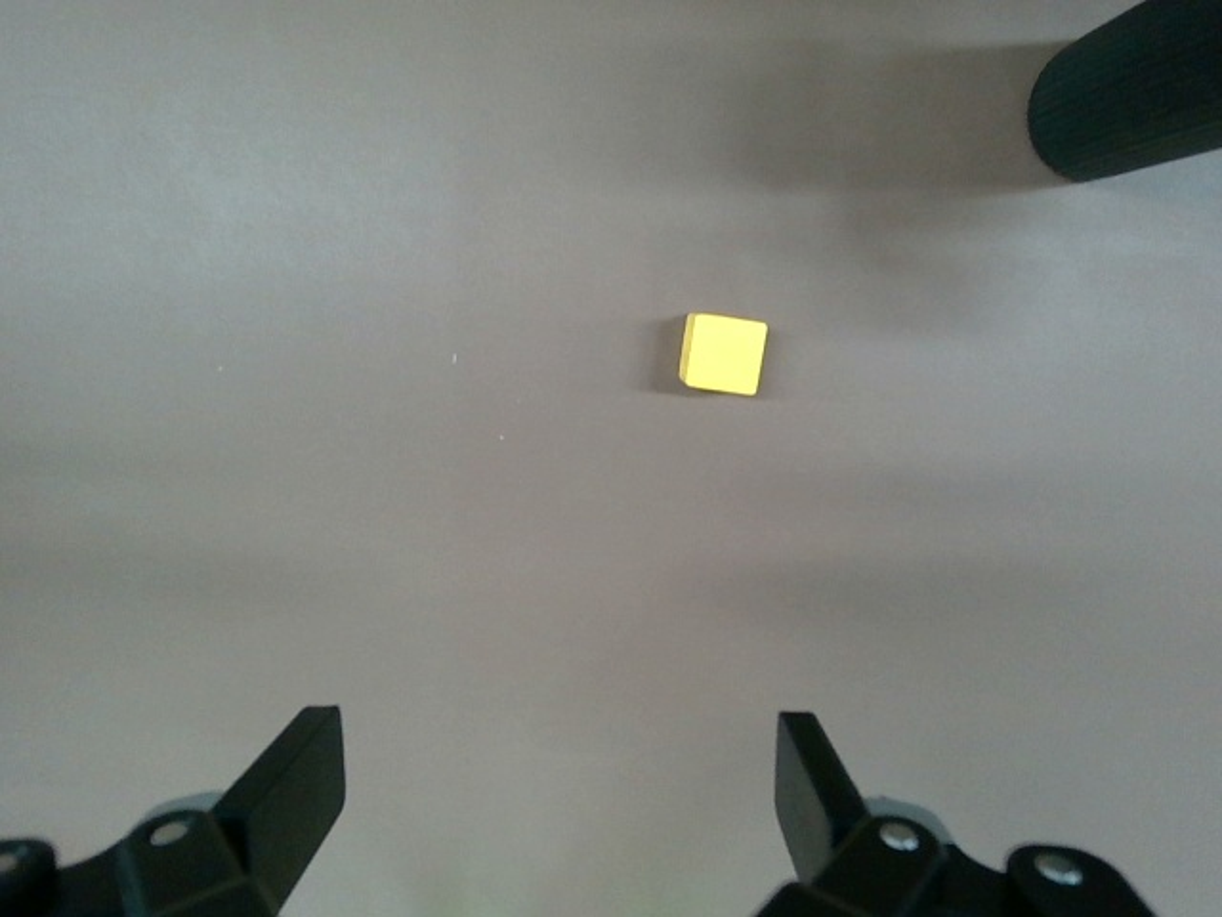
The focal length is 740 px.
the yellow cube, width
Side to side, the width of the yellow cube is about 5.5cm.
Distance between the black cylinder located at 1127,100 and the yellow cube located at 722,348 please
The distance from the black cylinder located at 1127,100 to the yellow cube located at 722,348 is 26.9cm.
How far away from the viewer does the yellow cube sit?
From where the picture was taken, the yellow cube is about 50.2cm away.
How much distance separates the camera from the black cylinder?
Measured from the camera, the black cylinder is 42.0cm away.
